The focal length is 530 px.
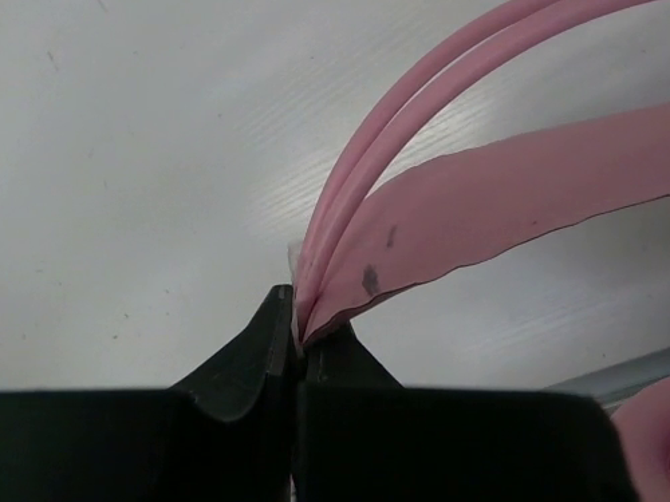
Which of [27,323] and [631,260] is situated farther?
[27,323]

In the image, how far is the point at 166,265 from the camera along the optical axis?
416mm

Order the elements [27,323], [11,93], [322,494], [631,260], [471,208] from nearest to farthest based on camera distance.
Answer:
[322,494] → [471,208] → [631,260] → [11,93] → [27,323]

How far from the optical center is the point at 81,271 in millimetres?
446

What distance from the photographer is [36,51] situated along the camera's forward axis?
0.41m

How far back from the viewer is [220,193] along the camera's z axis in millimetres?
383

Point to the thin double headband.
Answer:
[464,64]

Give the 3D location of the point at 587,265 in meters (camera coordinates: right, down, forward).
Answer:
(0.150, 0.009, 0.313)

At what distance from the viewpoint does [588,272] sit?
0.31 m

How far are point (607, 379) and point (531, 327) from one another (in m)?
0.06

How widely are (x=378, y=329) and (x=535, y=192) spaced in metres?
0.27

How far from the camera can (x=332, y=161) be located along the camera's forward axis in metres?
0.35

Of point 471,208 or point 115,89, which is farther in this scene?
point 115,89

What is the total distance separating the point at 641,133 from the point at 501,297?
0.771 feet

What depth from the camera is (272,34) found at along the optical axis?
0.34 m

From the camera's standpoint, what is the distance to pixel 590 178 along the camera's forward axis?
0.11 metres

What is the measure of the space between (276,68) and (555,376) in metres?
0.27

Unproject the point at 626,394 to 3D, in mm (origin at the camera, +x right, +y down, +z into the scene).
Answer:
(179, 88, 324)
